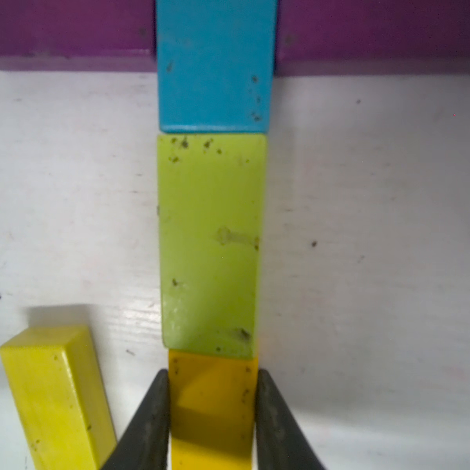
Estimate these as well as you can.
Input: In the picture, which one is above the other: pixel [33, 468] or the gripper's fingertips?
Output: The gripper's fingertips appear above pixel [33, 468] in the picture.
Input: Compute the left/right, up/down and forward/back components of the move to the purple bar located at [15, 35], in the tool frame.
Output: The fingertips will meet the purple bar located at [15, 35] after a gripper-frame move of 5 cm to the left, 10 cm up and 3 cm forward.
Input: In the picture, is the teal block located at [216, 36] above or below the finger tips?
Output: In the picture, the teal block located at [216, 36] is above the finger tips.
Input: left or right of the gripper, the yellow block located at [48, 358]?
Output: For the yellow block located at [48, 358], it's left.
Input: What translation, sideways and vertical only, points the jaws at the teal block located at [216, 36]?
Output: Go 0 cm to the right and 10 cm up.
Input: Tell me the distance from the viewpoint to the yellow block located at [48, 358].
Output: The depth is 9 cm.
